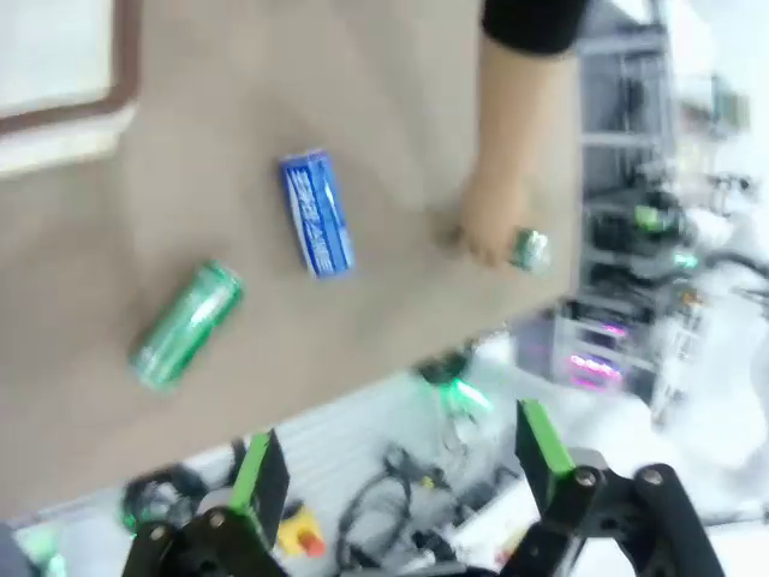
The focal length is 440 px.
> Quick question, how long is the blue can at (319, 213) in inches? Digits only.
5.1
> how wide the blue can at (319, 213) is in inches? Digits only.
2.0
> Compute the depth of the blue can at (319, 213) in camera coordinates. [inches] Digits only.
16.9
